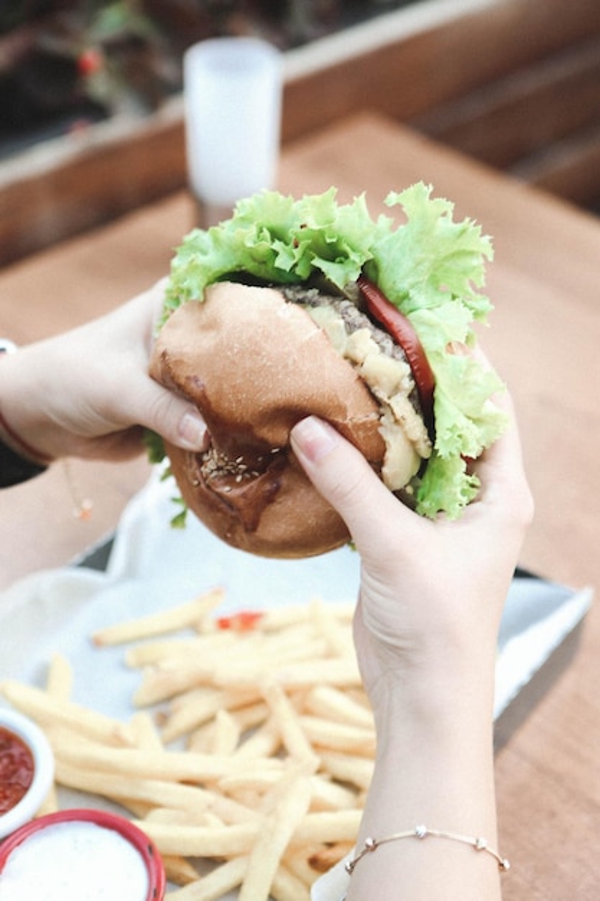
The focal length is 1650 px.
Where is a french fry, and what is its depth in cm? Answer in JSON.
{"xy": [156, 762], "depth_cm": 66.2}
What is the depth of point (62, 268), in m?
1.05
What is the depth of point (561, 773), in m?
0.71
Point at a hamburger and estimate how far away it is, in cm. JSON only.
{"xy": [327, 359], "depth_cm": 60.0}
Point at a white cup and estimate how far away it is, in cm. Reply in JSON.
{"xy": [232, 120], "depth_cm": 103.6}
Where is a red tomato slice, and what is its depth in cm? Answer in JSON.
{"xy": [405, 341], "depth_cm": 60.3}
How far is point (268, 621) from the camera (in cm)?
75.3
